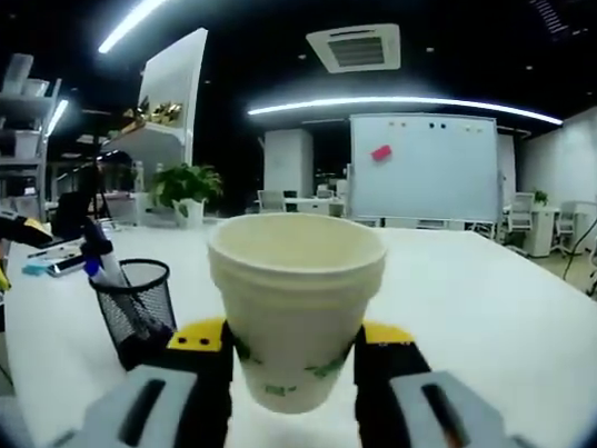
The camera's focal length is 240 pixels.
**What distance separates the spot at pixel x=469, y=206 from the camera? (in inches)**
Depth: 40.3 in.

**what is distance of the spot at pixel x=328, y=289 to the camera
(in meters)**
That's 0.062 m.

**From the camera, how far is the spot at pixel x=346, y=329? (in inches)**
About 3.0 in from the camera.

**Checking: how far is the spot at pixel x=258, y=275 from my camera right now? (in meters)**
The spot at pixel x=258, y=275 sits about 0.062 m away.

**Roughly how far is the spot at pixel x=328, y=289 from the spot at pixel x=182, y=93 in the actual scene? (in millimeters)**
It's about 1598 mm.

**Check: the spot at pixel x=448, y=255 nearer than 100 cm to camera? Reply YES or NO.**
YES

